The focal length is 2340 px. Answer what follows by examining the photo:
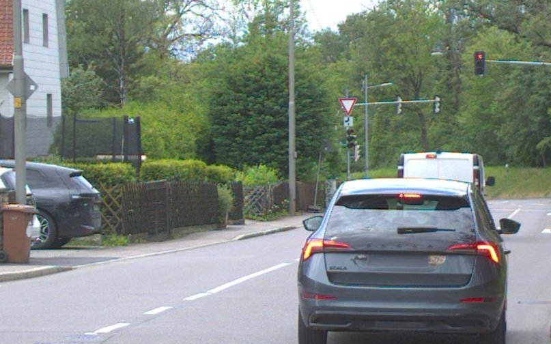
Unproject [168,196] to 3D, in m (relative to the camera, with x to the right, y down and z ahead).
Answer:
(-2.31, 0.53, 50.60)

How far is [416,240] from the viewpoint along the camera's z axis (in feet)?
59.7

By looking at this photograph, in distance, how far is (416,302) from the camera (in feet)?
59.6

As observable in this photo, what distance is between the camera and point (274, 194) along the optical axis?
71.3 meters

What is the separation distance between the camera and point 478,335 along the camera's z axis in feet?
59.7

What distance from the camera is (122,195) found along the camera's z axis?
157 ft

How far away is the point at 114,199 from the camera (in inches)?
1775

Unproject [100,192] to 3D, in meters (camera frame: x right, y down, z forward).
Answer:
(-3.37, 0.40, 45.00)

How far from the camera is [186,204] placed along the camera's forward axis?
53.1 metres

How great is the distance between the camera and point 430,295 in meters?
18.2

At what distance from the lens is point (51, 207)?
37.1m
